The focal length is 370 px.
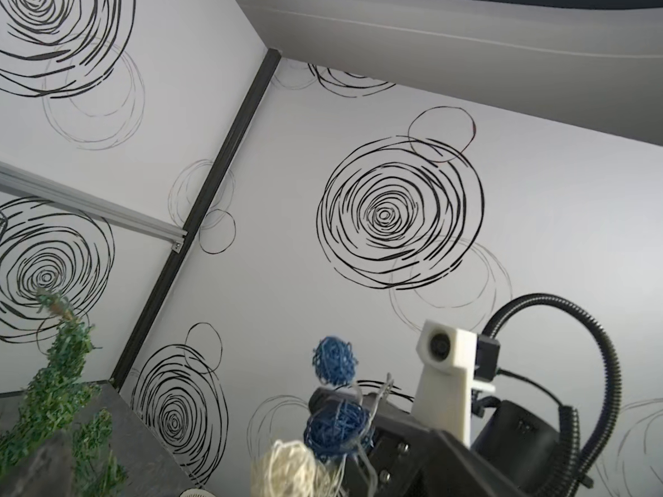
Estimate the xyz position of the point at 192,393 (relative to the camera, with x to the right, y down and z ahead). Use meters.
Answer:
(-0.348, 0.340, 0.891)

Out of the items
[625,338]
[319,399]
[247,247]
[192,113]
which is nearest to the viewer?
[319,399]

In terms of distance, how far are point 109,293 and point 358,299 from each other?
1.936 feet

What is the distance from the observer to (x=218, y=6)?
0.772 m

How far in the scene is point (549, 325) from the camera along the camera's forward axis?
2.369ft

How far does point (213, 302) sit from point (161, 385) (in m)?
0.253

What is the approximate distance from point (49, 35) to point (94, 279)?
485mm

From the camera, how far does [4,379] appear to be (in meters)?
0.665

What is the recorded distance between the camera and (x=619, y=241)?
0.719 meters

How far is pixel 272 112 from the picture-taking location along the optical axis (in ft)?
3.179

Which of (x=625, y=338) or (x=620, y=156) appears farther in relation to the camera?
(x=620, y=156)

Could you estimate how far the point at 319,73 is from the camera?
3.104 feet

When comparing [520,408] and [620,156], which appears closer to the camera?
[520,408]

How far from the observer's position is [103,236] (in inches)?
29.62

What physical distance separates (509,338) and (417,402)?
47.8cm

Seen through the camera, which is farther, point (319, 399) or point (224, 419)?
point (224, 419)

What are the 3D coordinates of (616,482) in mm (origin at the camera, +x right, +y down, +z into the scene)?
(398, 318, 666)

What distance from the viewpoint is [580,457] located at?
0.328 m

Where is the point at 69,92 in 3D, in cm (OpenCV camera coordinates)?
(-46.0, -25.8, 56.7)

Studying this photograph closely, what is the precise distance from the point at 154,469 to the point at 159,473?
1.5cm

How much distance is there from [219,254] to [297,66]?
50.5cm

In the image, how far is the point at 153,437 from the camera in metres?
0.824

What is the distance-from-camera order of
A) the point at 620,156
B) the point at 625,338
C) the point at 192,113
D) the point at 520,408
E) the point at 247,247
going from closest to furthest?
the point at 520,408 < the point at 625,338 < the point at 620,156 < the point at 192,113 < the point at 247,247
